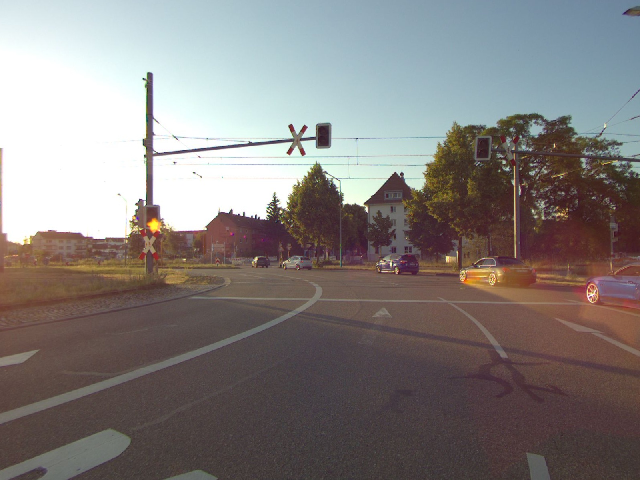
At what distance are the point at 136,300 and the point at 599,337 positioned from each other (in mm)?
10233

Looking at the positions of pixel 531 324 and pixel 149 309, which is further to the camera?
pixel 149 309

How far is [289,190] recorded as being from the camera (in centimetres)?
4827

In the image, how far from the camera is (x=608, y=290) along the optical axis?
11.7 m

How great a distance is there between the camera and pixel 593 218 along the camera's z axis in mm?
41631

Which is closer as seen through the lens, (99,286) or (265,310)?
(265,310)

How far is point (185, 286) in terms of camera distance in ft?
46.1

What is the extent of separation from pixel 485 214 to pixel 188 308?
2732 cm

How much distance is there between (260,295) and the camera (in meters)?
12.2

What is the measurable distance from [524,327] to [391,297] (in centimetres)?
484

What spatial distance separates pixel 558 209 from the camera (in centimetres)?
4131

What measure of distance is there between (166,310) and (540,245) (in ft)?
155

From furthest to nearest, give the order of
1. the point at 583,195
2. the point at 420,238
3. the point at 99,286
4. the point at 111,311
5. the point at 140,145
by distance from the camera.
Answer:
the point at 420,238
the point at 583,195
the point at 140,145
the point at 99,286
the point at 111,311

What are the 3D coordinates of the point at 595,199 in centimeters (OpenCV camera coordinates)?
(2586, -367, 3868)

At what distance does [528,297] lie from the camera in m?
13.1

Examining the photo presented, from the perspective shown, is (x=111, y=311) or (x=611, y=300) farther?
(x=611, y=300)

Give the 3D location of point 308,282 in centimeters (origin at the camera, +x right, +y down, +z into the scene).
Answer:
(-55, 181, 1740)

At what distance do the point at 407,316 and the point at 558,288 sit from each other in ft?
36.2

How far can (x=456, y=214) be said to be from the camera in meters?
31.2

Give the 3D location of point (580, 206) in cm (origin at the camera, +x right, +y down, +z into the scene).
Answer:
(2481, -311, 3918)

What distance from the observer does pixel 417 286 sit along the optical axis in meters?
16.2

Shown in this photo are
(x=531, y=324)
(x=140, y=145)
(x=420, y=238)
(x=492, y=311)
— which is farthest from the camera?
(x=420, y=238)

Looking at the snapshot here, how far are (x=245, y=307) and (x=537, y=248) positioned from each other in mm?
45831
